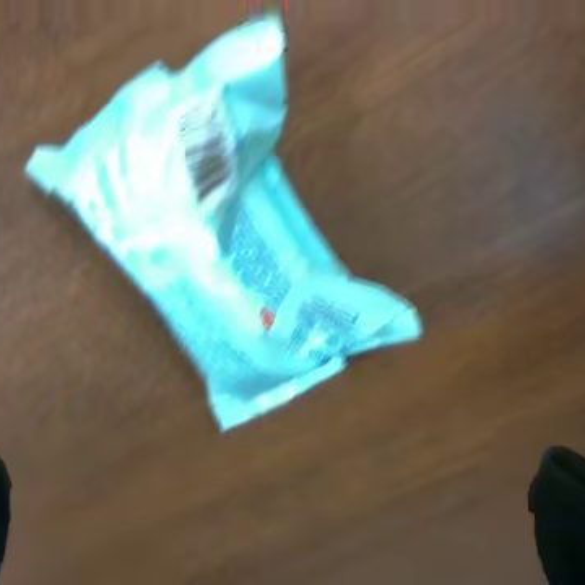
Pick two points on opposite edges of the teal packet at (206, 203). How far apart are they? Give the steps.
True span ≈ 11.8 cm
Endpoints: (141, 71), (299, 394)
Span in pixels = √((299 - 141)² + (394 - 71)²) = 360 px
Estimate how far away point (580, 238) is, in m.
0.208
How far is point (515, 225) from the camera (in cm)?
20.2
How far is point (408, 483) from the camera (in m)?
0.262
